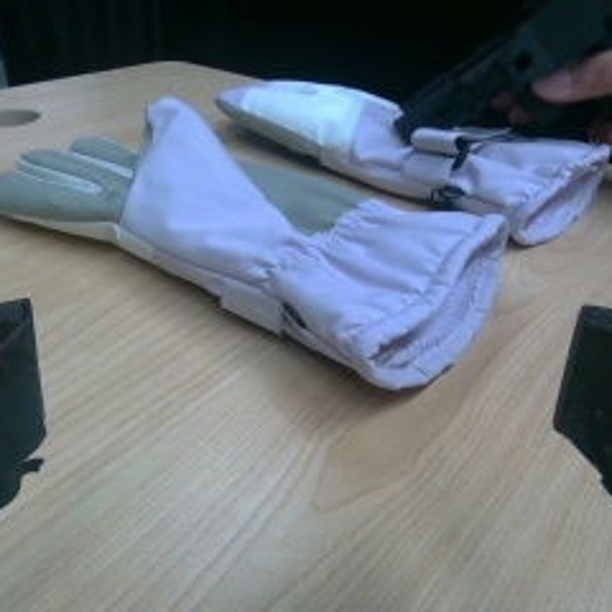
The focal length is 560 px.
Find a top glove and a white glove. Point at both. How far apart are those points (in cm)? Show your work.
Top glove: pixel (483, 172), depth ~ 29.3 cm
White glove: pixel (373, 286), depth ~ 19.2 cm
Offset across the image ~ 10.4 cm
Depth offset = 29.3 - 19.2 = 10.1 cm
Total distance = sqrt(offset across the image**2 + depth offset**2) = sqrt(10.4**2 + 10.1**2) = 14.5 cm
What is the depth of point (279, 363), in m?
0.202
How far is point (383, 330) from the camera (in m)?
0.173
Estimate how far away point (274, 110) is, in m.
0.374
